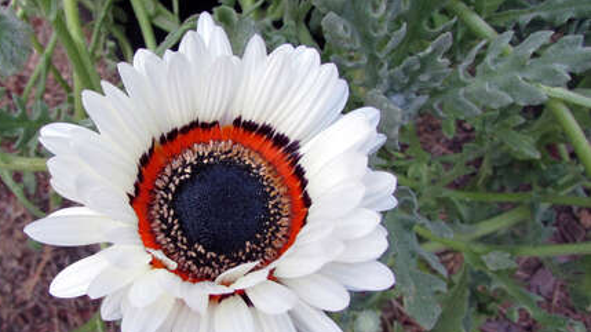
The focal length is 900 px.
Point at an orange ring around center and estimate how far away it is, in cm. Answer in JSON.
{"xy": [207, 137], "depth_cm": 22.2}
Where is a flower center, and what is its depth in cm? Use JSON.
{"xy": [219, 197], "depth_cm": 21.9}
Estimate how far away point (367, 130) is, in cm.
18.7
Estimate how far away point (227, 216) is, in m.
0.216
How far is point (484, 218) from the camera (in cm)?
29.0
